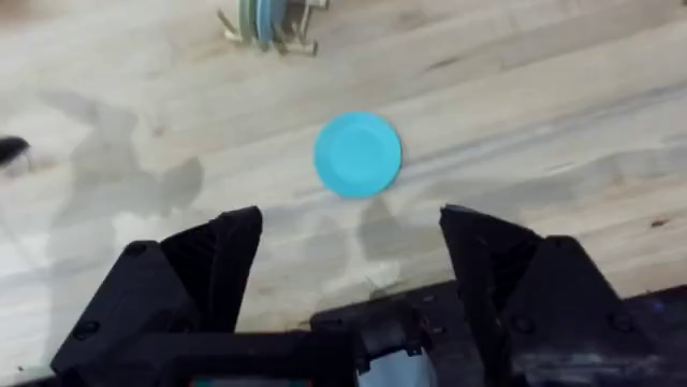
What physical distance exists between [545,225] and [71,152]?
65.5 cm

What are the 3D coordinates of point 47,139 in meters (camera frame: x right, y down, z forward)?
(-0.436, -0.070, 0.569)

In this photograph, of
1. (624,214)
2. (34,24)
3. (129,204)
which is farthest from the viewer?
(34,24)

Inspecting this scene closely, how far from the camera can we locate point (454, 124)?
51.0 centimetres

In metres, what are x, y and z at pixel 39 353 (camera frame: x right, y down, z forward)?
(-0.429, 0.230, 0.544)

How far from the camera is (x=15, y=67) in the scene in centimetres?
58.5

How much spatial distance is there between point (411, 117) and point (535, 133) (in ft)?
0.514

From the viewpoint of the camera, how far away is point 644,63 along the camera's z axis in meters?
0.492

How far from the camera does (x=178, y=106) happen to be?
55.2 centimetres

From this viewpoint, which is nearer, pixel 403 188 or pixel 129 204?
pixel 403 188

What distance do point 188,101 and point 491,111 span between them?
0.411 metres

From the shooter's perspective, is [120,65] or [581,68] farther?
[120,65]

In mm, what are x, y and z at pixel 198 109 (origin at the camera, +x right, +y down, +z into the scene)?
(-210, -110, 548)

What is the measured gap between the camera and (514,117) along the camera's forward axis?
0.503 m

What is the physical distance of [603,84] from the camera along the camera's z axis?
1.624ft

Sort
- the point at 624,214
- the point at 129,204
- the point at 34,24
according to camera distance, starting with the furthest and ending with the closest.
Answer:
the point at 34,24 → the point at 129,204 → the point at 624,214

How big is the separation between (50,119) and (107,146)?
0.100m

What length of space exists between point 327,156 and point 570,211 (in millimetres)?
312

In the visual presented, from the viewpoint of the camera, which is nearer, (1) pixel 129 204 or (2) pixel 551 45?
(2) pixel 551 45

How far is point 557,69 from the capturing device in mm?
502

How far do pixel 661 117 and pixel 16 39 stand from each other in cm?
90.2

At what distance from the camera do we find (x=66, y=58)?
1.895ft

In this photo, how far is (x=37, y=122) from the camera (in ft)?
1.879
